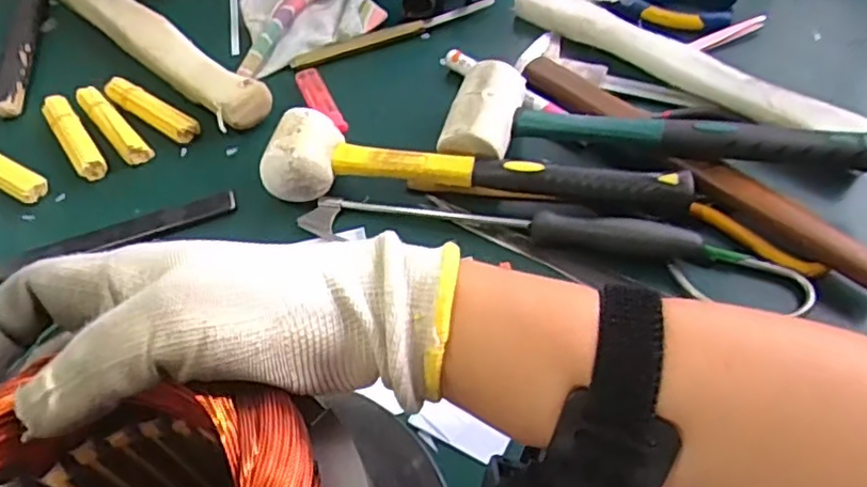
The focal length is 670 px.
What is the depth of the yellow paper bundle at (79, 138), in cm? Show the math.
Edge pixels: (47, 96), (99, 180)
Actual span ≈ 7.9 cm
Span in pixels = √((99 − 47)² + (180 − 96)²) = 99 px
Distance = focal length × actual span / span in pixels = 670 × 7.9 / 99 = 53.5 cm
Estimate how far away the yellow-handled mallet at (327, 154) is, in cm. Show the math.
Edge pixels: (261, 159), (690, 173)
Actual span ≈ 29.1 cm
Span in pixels = √((690 − 261)² + (173 − 159)²) = 429 px
Distance = focal length × actual span / span in pixels = 670 × 29.1 / 429 = 45.4 cm
